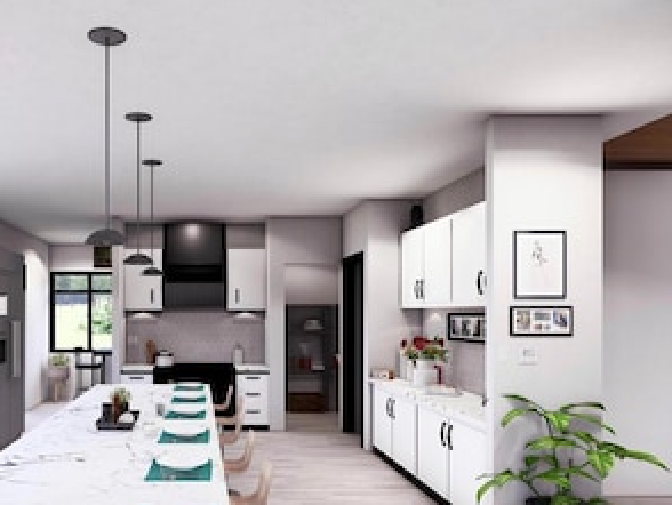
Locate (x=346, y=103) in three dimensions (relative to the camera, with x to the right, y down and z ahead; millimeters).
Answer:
(20, -854, 4228)

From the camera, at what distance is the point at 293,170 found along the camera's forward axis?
5.98 metres

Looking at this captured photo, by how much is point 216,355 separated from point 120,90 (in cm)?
577

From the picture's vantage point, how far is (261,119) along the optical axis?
175 inches

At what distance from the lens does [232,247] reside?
886cm

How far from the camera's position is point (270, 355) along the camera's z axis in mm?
8447

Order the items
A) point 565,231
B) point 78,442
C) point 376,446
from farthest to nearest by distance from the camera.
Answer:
point 376,446 > point 565,231 > point 78,442

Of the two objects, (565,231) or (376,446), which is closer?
(565,231)

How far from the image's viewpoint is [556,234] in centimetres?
461

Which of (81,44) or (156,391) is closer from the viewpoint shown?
(81,44)

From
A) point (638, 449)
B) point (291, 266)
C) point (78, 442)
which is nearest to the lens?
point (78, 442)

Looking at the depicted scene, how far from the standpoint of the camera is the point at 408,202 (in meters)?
7.70

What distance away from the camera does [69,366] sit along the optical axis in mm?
10778

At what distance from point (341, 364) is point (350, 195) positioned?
2.51m

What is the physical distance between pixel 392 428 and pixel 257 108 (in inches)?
146

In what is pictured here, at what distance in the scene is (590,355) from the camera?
451 centimetres

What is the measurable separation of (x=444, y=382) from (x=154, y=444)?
4296 mm

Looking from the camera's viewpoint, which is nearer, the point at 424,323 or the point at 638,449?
the point at 638,449

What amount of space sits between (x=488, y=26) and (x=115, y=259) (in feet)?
20.7

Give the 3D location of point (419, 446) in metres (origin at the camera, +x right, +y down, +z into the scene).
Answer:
(0.70, 1.69, 5.81)

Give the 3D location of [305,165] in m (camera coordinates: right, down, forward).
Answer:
(-0.30, -0.70, 5.83)

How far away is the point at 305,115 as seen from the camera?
4.41m

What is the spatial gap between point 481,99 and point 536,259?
105 cm
